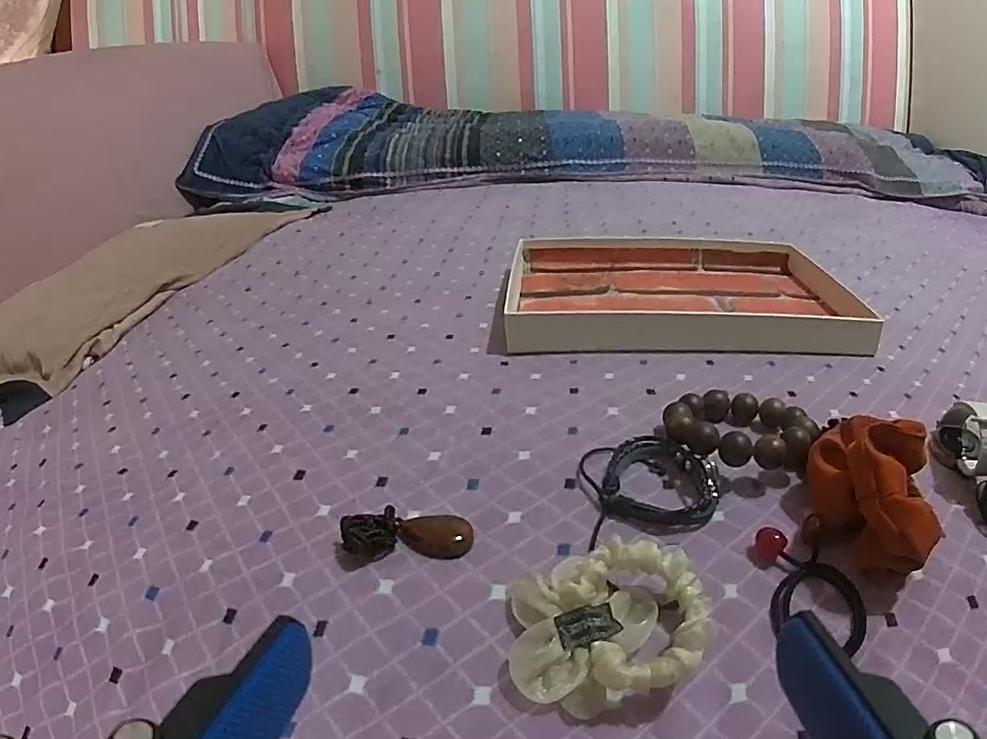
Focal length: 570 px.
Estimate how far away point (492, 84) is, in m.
1.59
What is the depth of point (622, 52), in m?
1.51
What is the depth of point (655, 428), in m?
0.35
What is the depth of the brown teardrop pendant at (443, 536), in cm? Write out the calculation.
True size ≈ 3.8 cm
Endpoints: (400, 536), (474, 536)
Apparent size = 474 - 400 = 74 px
Distance = focal length * true size / apparent size = 570 * 3.8 / 74 = 29.3 cm
